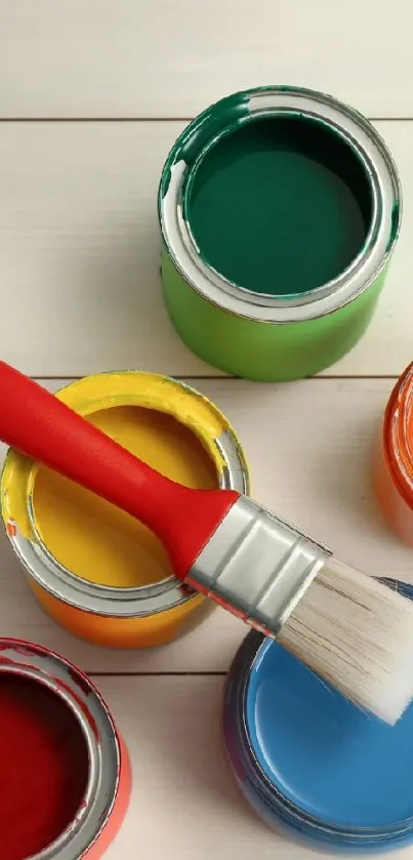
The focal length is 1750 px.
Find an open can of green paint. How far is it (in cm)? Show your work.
Position in the image: (276, 232)
Opposite edges: (257, 377), (296, 88)
Size in pixels = √((296 - 257)² + (377 - 88)²) = 292 px
Actual size ≈ 10.4 cm
Distance from the camera = focal length · actual size / size in pixels = 1750 · 10.4 / 292 = 62.3 cm
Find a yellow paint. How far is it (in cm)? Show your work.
Position in the image: (105, 523)
Opposite edges: (70, 570), (176, 422)
Size in pixels = √((176 - 70)² + (570 - 422)²) = 182 px
Actual size ≈ 6.5 cm
Distance from the camera = focal length · actual size / size in pixels = 1750 · 6.5 / 182 = 62.5 cm
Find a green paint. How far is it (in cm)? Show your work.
Position in the image: (278, 203)
Opposite edges: (192, 150), (358, 252)
Size in pixels = √((358 - 192)² + (252 - 150)²) = 195 px
Actual size ≈ 7.0 cm
Distance from the camera = focal length · actual size / size in pixels = 1750 · 7.0 / 195 = 62.8 cm
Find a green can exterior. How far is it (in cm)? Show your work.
Position in the image: (247, 317)
Opposite edges: (255, 378), (300, 89)
Size in pixels = √((300 - 255)² + (378 - 89)²) = 292 px
Actual size ≈ 10.3 cm
Distance from the camera = focal length · actual size / size in pixels = 1750 · 10.3 / 292 = 61.7 cm
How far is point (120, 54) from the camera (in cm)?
67.8
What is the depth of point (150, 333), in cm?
66.4
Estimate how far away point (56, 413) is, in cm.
58.3
